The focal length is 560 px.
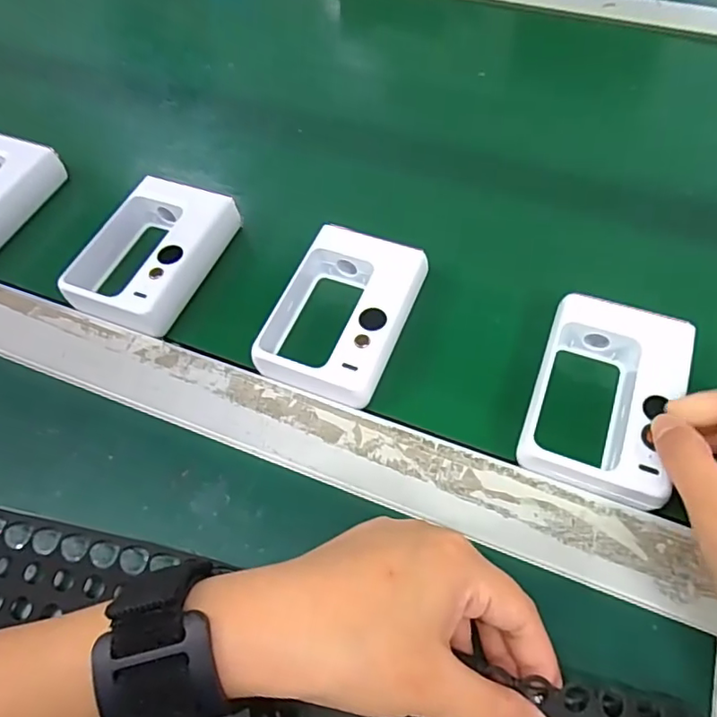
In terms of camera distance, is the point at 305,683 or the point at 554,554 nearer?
the point at 305,683

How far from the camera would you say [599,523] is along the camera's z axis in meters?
0.252

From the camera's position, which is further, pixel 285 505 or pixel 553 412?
pixel 553 412

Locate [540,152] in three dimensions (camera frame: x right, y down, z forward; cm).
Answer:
(24.5, -27.7, 75.7)

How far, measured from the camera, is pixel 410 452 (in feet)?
0.898

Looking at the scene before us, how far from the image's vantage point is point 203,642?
6.45 inches

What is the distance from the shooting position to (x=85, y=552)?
0.245 m

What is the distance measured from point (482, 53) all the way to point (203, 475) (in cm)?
67.8

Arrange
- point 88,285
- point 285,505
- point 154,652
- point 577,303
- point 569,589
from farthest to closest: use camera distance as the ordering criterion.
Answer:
point 88,285 → point 577,303 → point 285,505 → point 569,589 → point 154,652

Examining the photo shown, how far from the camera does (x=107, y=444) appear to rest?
11.06 inches

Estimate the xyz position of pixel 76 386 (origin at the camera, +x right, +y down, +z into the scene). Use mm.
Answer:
(-151, 15, 302)

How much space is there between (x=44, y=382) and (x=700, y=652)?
13.05 inches

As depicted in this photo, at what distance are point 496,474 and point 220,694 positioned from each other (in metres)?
0.152

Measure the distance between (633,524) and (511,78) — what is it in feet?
2.127

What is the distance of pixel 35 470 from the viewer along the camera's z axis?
27.5 centimetres

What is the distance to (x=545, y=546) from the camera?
0.812ft

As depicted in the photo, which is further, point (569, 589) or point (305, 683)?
point (569, 589)

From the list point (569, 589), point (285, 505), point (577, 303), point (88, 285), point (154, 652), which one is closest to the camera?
point (154, 652)

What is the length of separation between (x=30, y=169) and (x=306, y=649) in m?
0.341

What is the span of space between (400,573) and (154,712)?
0.082 m

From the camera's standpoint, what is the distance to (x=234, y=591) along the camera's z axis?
0.178 m

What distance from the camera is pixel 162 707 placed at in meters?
0.158

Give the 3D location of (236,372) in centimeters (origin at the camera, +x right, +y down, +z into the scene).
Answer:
(-6.5, 0.7, 30.0)
